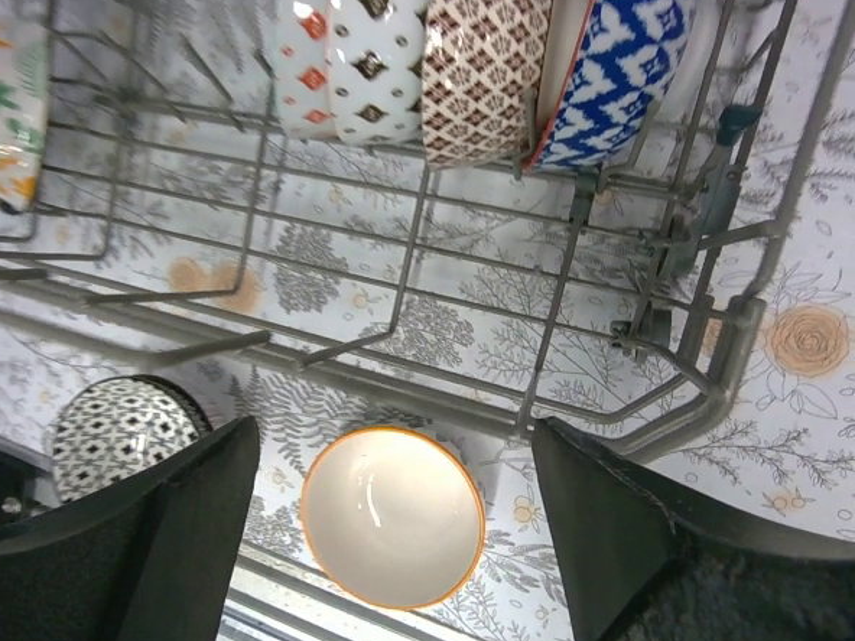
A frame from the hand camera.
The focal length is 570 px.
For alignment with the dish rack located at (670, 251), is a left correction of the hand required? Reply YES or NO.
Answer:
NO
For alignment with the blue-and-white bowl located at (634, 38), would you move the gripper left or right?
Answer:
Right
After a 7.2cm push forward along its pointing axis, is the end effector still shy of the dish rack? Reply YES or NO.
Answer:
YES
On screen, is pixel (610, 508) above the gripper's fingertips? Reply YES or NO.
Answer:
NO
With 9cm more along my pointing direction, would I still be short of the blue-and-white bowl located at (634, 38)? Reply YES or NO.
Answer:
YES
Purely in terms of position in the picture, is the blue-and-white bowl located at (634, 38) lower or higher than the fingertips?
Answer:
Higher
